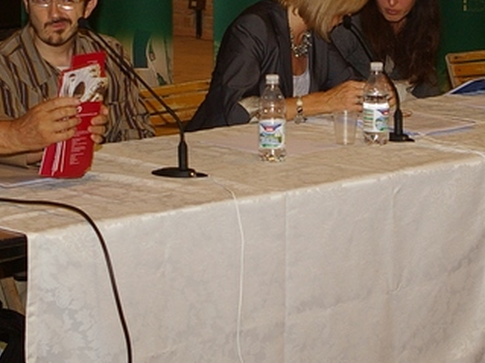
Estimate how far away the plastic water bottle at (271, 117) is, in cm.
362.5
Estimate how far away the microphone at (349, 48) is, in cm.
394.3
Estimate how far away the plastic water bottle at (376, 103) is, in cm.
386.0
